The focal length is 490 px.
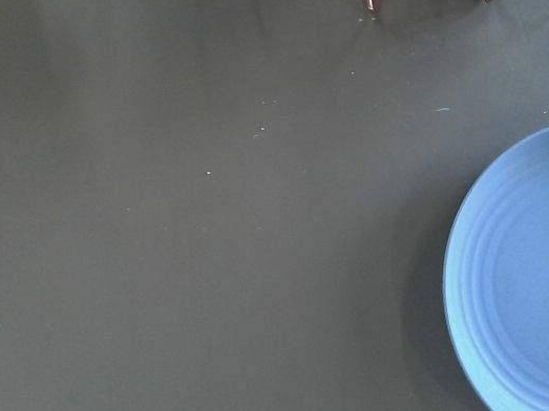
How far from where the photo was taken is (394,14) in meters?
0.36

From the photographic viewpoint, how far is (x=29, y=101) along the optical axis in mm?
350

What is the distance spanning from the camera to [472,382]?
1.005 feet

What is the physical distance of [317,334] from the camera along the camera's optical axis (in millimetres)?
338

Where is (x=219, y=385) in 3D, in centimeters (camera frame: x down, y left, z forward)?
(12.1, 3.7, 33.5)

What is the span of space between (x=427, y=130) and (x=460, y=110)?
0.095ft

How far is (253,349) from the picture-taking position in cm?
33.7

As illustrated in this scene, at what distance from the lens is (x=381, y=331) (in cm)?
33.9

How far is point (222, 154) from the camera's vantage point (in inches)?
13.70

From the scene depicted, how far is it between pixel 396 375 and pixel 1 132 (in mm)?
323

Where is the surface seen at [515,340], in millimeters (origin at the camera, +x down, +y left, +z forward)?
(94, -168, 337)

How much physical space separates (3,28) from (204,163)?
176 mm

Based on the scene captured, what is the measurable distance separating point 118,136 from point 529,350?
1.065 feet

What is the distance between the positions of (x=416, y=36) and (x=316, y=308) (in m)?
0.21

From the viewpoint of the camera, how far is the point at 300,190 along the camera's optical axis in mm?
347

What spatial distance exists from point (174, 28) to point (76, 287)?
19.6 centimetres

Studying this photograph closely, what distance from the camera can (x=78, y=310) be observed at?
33.8 centimetres

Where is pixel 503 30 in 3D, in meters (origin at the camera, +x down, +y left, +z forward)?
(-0.131, -0.172, 0.358)
